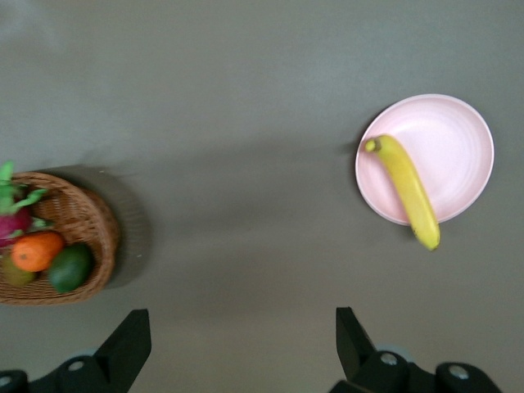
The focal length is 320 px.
Looking through the camera, the banana located at (407,190) is about 46 centimeters away.
The side-to-side move that centers the gripper on the banana located at (407,190) is 22 centimeters to the right.
